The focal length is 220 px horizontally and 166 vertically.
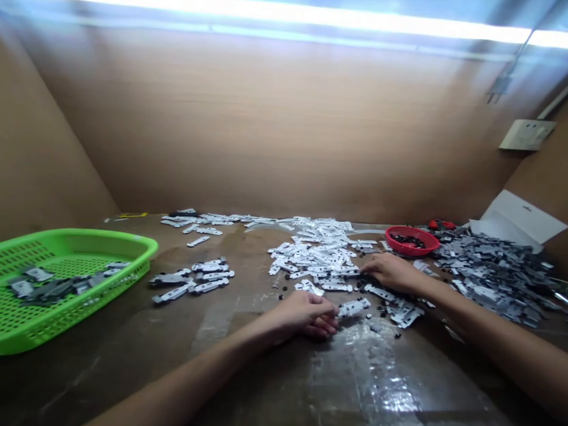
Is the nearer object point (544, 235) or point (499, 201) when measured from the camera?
point (544, 235)

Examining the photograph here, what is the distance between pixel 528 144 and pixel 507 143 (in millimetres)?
55

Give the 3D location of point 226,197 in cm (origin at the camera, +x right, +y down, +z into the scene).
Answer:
(-17.5, -6.5, 73.1)

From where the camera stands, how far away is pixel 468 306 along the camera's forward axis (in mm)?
267

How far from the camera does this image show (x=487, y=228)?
579 mm

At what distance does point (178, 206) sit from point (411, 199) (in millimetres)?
751

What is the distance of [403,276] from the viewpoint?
0.341 m

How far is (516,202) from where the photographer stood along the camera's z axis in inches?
20.41

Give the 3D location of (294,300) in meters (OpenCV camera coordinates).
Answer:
(0.017, 0.174, 0.317)

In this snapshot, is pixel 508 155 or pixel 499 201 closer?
pixel 508 155

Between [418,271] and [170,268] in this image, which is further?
[170,268]

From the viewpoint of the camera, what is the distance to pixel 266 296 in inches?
16.30

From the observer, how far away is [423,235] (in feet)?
1.911

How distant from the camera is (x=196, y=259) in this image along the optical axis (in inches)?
21.10

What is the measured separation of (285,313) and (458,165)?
0.667 metres

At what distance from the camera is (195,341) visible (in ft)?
1.078

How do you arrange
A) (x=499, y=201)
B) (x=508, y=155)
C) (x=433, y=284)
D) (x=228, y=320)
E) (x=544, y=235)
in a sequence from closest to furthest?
(x=433, y=284) < (x=228, y=320) < (x=544, y=235) < (x=508, y=155) < (x=499, y=201)

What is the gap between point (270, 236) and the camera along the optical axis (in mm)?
622

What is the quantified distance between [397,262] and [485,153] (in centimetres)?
50.8

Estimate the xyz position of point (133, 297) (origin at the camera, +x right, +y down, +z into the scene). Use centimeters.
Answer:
(-27.0, 20.5, 43.9)

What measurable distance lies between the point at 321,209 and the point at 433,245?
14.06 inches

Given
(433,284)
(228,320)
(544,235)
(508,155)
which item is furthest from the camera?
(508,155)

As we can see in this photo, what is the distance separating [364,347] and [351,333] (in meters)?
0.030
